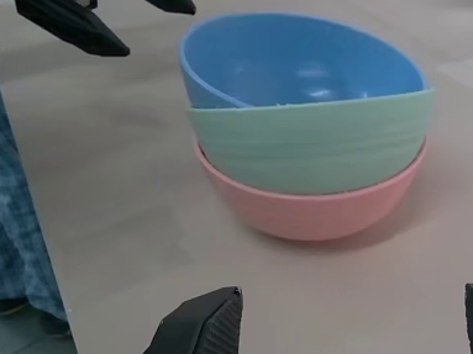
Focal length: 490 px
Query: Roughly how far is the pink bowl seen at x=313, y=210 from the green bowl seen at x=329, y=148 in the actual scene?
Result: I get 1.4 inches.
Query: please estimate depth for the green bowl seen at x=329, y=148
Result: 9.0 inches.
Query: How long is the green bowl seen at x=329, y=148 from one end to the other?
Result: Somewhere around 4.4 inches.
